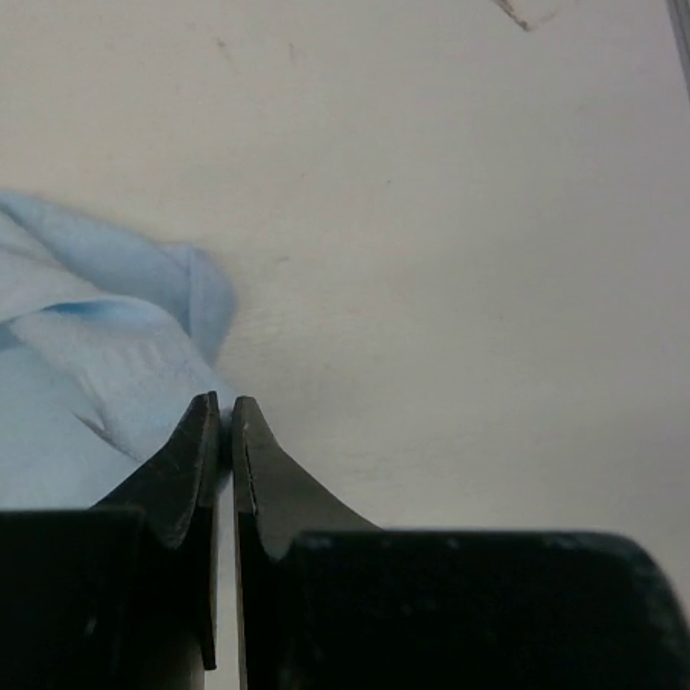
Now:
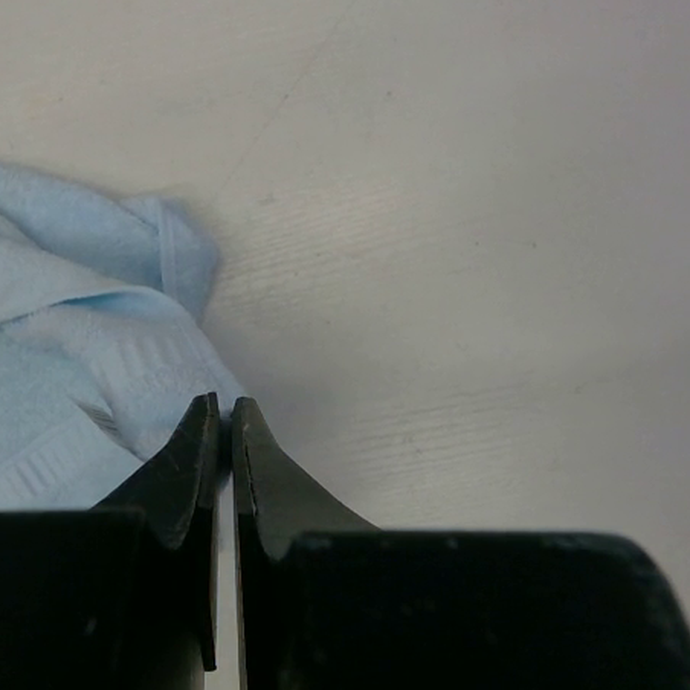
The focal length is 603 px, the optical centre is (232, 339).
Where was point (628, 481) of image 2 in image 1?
[575, 522]
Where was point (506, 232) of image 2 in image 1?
[479, 303]
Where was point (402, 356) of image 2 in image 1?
[389, 400]
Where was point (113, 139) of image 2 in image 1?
[154, 195]
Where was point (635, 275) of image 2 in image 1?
[582, 346]
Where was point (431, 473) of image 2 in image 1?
[410, 506]
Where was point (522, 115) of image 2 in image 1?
[495, 209]
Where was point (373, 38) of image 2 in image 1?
[378, 137]
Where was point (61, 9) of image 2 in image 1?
[119, 85]
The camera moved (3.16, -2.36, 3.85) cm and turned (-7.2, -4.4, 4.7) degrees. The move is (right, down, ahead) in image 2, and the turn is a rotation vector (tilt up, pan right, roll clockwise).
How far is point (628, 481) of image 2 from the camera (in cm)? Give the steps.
In image 1: (575, 522)
Lens distortion: small
Corrected for the turn = (575, 522) rotated by (7.2, 4.4, -4.7) degrees = (640, 418)
Disparity in y = 418 - 481 = -63 px
Pixels from centre = 418 - 339 = 79 px
Depth = (focal length × move down - pixels from centre × move ahead) / disparity = (603 × (-2.36) - 79 × 3.85) / (-63) = (-1423.08 - 304.15) / (-63) = -1727.23 / (-63) = 27.4 cm
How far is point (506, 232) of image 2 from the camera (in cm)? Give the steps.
In image 1: (479, 303)
Lens distortion: small
Corrected for the turn = (479, 303) rotated by (7.2, 4.4, -4.7) degrees = (533, 200)
Disparity in y = 200 - 232 = -32 px
Pixels from centre = 200 - 339 = -139 px
Depth = (focal length × move down - pixels from centre × move ahead) / disparity = (603 × (-2.36) - (-139) × 3.85) / (-32) = (-1423.08 - (-535.15)) / (-32) = -887.93 / (-32) = 27.7 cm
